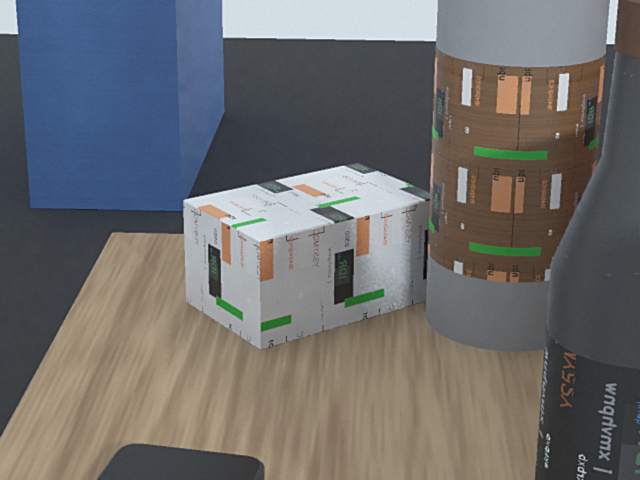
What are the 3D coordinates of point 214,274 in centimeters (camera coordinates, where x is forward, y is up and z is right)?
(73.9, -1.9, -5.8)

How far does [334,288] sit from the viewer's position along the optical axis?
0.733 metres

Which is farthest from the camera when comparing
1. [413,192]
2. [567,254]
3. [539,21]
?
[413,192]

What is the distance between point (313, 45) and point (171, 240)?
4.043 metres

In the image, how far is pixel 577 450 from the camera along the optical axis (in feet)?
1.502

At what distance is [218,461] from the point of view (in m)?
0.590

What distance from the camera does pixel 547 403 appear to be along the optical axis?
1.537 ft

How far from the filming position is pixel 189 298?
2.525 ft

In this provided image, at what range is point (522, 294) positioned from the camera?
0.704m

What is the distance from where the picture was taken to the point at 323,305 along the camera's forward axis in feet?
2.400

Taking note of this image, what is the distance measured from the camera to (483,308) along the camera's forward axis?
0.711 meters

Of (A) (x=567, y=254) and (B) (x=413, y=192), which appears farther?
(B) (x=413, y=192)

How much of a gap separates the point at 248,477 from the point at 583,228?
0.208 meters

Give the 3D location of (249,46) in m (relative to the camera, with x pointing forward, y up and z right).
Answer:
(4.826, 0.697, -0.254)

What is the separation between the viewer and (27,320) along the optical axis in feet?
8.452

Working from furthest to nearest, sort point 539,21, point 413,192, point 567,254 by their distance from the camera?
point 413,192
point 539,21
point 567,254

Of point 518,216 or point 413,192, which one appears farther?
point 413,192

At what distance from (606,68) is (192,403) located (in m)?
4.080

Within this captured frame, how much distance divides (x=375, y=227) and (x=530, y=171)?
99 millimetres

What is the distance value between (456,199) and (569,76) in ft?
0.285

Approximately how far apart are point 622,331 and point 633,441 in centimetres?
4.0

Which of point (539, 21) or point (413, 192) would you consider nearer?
point (539, 21)

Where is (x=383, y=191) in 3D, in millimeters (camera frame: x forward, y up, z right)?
(767, 28, 36)
